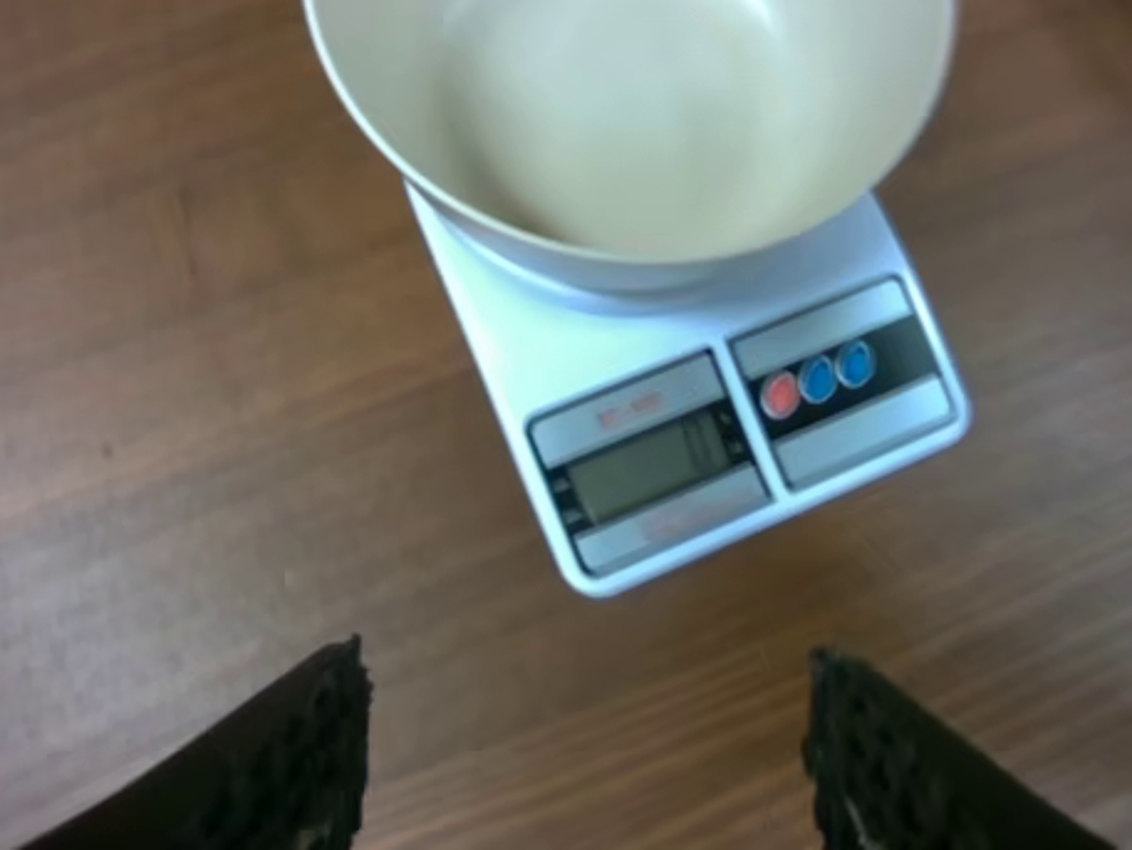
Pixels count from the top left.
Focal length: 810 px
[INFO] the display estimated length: 2.0 inches
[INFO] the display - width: 0.8 inches
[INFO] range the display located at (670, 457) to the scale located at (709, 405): 0.9 inches
